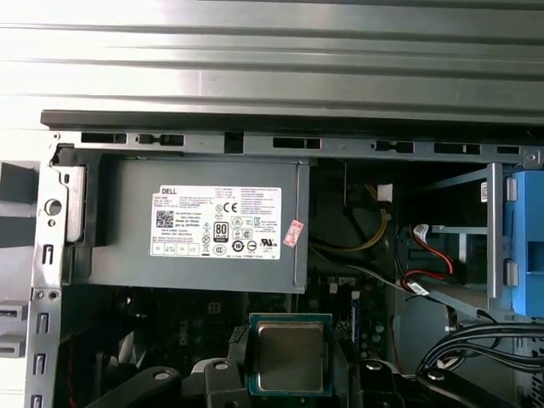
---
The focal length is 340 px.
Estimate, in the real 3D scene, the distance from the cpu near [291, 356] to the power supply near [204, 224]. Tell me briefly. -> They're about 90 mm apart.
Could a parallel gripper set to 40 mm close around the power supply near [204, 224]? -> no
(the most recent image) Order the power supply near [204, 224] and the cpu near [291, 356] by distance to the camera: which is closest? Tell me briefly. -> Going with the cpu.
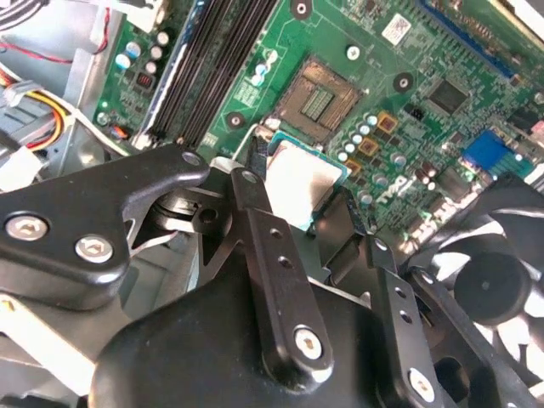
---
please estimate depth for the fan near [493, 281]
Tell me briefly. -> Looks like 158 mm.
